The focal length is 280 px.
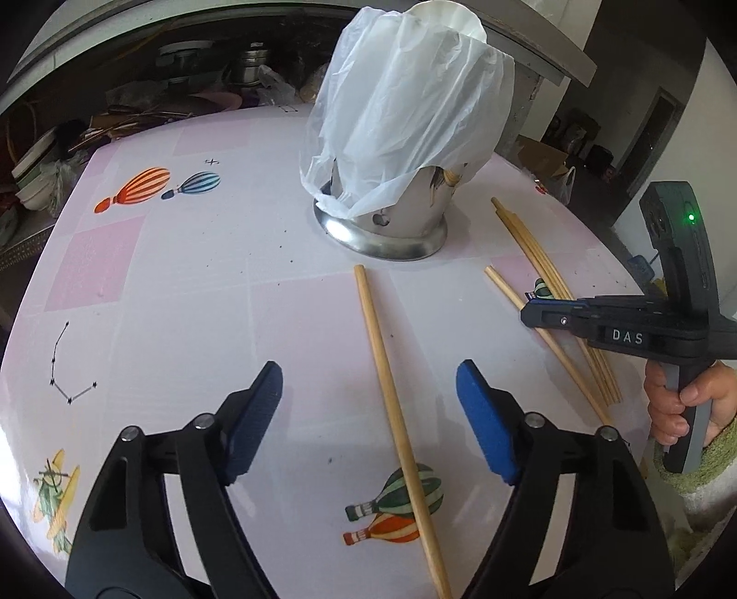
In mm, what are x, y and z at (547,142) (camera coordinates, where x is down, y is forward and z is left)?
(-2140, 3027, -2522)

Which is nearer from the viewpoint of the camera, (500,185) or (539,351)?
(539,351)

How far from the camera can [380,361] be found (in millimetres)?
156

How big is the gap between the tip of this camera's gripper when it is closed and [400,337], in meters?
0.049

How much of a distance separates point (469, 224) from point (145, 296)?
287mm

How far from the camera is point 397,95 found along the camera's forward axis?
111mm

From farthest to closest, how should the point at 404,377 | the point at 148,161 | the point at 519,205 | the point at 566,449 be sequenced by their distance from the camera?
the point at 519,205
the point at 148,161
the point at 404,377
the point at 566,449

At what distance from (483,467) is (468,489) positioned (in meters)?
0.017

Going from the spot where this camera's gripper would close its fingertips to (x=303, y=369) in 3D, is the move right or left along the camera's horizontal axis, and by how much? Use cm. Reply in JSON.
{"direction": "left", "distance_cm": 3.6}

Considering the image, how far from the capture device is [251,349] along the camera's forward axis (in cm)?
14.8

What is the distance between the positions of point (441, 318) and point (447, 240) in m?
0.085

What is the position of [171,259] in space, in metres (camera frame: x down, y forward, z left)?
(-0.024, 0.170, 0.146)

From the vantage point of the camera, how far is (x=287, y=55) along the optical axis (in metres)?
0.527

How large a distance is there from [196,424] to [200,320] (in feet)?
0.341

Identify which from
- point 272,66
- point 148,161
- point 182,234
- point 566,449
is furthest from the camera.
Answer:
point 272,66

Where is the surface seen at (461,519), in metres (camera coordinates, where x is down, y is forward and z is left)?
(0.121, 0.109, -0.049)

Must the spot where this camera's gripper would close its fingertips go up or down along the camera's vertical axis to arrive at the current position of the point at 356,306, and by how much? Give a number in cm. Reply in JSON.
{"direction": "up", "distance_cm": 2.6}

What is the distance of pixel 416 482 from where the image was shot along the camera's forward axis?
115mm

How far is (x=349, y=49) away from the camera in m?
0.111

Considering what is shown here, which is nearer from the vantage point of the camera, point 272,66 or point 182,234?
point 182,234

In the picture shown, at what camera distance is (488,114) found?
125 millimetres

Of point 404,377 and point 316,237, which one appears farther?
point 316,237

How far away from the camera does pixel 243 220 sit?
206 millimetres

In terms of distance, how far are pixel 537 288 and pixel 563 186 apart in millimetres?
1266

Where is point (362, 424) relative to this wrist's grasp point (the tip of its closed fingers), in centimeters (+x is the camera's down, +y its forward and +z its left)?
(3.3, 0.5, 0.4)

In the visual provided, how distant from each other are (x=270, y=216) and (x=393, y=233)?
100 mm

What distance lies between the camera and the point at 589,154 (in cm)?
297.6
